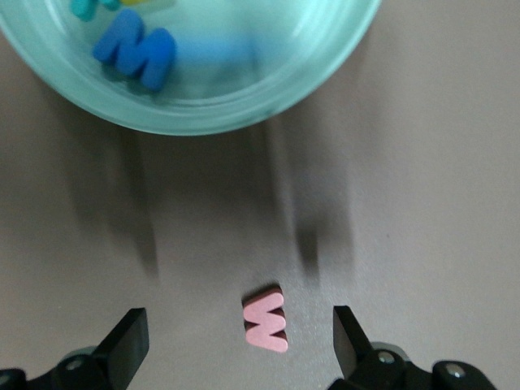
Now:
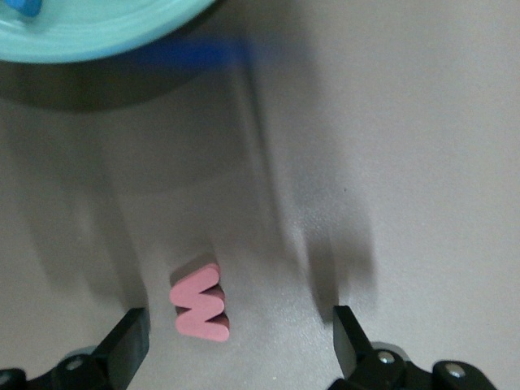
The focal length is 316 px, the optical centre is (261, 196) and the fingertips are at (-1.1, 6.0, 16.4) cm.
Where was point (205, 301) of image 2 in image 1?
[271, 318]
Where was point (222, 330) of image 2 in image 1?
[282, 343]
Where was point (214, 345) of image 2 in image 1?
[275, 355]
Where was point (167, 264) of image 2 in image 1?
[241, 287]
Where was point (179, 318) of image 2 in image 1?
[249, 331]
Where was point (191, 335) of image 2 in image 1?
[257, 346]
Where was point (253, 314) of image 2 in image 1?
[306, 332]
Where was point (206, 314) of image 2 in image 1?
[271, 329]
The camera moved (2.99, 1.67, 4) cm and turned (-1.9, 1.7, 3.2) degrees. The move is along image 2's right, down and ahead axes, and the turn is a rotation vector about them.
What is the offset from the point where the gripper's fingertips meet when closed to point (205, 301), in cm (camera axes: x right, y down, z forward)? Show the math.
In image 1: (271, 318)
Lens distortion: small
With the camera's turn undone = (271, 318) rotated by (1.9, -1.7, -3.2) degrees = (268, 306)
Parallax in x = 268 − 205 = 63 px
Pixels from centre = 268 − 261 = 7 px
Depth = (focal length × move right − pixels from centre × move ahead) ÷ parallax = (316 × 2.99 − 7 × 4) ÷ 63 = (944.84 − 28) ÷ 63 = 916.84 ÷ 63 = 14.6 cm
Right of the camera = (x − centre x) × depth ÷ focal length = (205 − 261) × 14.6 ÷ 316 = -2.6 cm
Down from the camera = (y − centre y) × depth ÷ focal length = (301 − 196) × 14.6 ÷ 316 = 4.9 cm
From the fingertips = (right, down, depth) − fingertips = (-2.6, 4.9, 14.6) − (-1.1, 6.0, 16.4) = (-1.5, -1.1, -1.8) cm
Between the fingers? maybe
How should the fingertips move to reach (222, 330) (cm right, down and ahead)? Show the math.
In image 1: (282, 343)
Lens distortion: small
With the camera's turn undone = (282, 343) rotated by (1.9, -1.7, -3.2) degrees = (280, 329)
Parallax in x = 280 − 222 = 58 px
Pixels from centre = 280 − 261 = 19 px
Depth = (focal length × move right − pixels from centre × move ahead) ÷ parallax = (316 × 2.99 − 19 × 4) ÷ 58 = (944.84 − 76) ÷ 58 = 868.84 ÷ 58 = 15.0 cm
Right of the camera = (x − centre x) × depth ÷ focal length = (222 − 261) × 15.0 ÷ 316 = -1.9 cm
Down from the camera = (y − centre y) × depth ÷ focal length = (330 − 196) × 15.0 ÷ 316 = 6.4 cm
From the fingertips = (right, down, depth) − fingertips = (-1.9, 6.4, 15.0) − (-1.1, 6.0, 16.4) = (-0.8, 0.4, -1.4) cm
Between the fingers? yes
